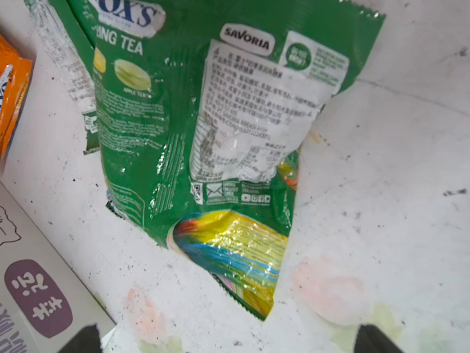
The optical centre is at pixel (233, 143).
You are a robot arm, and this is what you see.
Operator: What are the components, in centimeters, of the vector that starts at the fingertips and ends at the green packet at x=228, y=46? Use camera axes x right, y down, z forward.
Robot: (0.2, -9.5, 3.0)
